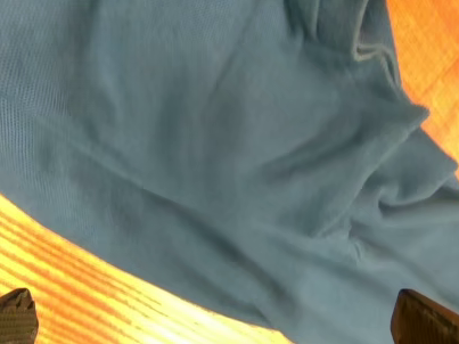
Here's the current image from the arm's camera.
> How far apart are the fingertips and the dark garment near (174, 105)? Write numbers in words.
one hundred twenty-one millimetres
